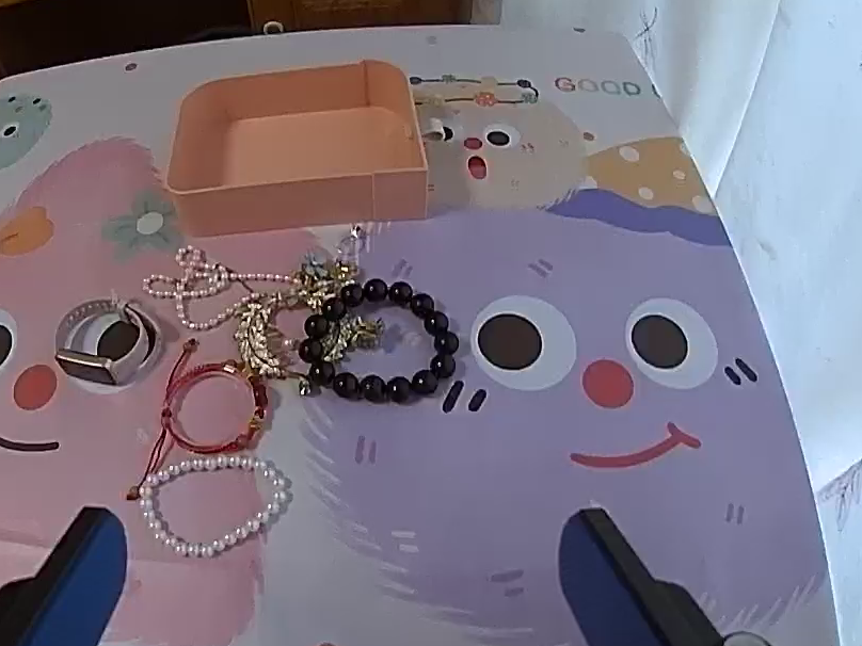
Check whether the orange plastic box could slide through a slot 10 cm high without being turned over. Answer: yes
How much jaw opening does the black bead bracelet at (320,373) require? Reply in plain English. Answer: Looks like 9.1 cm.
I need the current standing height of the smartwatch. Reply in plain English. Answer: It stands 2.4 cm high.
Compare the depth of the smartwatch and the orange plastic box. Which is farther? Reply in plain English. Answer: It would be the orange plastic box.
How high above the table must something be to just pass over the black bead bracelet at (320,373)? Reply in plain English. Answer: It reaches 1.8 cm.
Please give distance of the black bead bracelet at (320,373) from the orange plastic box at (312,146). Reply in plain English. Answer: About 20.4 cm apart.
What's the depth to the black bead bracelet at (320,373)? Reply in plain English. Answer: Close to 38.0 cm.
